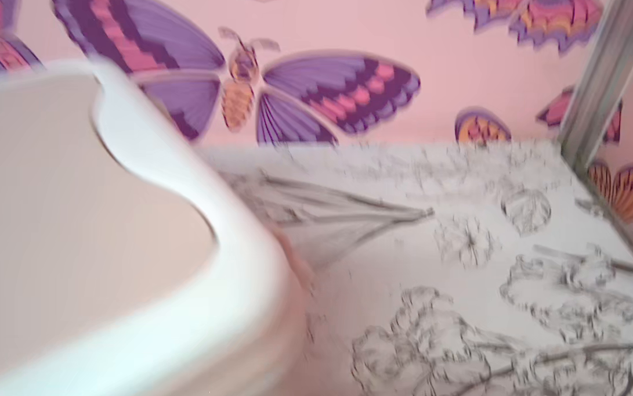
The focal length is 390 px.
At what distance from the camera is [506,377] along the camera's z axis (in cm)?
23.6

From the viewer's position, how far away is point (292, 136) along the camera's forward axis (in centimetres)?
49.0

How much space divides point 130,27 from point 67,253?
1.275 feet

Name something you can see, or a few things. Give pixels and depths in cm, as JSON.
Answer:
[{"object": "pink kit", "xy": [10, 269], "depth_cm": 11.5}]

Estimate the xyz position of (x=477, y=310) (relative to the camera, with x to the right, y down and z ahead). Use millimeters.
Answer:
(121, 78, 277)

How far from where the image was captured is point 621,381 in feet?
0.747

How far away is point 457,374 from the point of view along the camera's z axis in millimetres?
239

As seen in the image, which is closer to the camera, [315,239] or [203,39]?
[315,239]

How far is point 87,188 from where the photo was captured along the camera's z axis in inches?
5.63

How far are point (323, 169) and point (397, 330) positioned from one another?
0.662 feet

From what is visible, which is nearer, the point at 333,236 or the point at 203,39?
the point at 333,236

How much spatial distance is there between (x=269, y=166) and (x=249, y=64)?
0.110m

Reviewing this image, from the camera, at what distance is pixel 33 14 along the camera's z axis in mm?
444

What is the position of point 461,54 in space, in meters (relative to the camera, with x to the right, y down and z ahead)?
(0.162, -0.145, 0.442)

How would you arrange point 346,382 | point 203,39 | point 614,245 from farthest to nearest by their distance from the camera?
1. point 203,39
2. point 614,245
3. point 346,382

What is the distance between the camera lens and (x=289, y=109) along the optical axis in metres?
0.479

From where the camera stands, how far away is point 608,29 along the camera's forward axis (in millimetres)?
412

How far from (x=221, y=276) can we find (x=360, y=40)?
380mm
